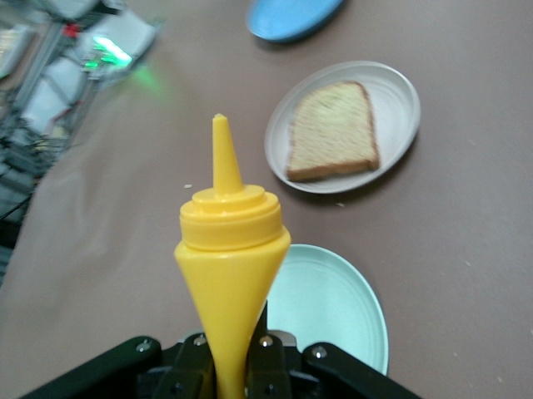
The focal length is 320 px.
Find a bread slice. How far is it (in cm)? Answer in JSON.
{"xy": [331, 128], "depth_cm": 41.6}
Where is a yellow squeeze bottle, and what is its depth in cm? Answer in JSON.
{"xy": [230, 253], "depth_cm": 10.0}
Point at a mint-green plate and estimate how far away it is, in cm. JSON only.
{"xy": [321, 299], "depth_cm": 34.5}
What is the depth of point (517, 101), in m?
0.342
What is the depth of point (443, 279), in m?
0.305
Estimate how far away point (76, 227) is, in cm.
64.9
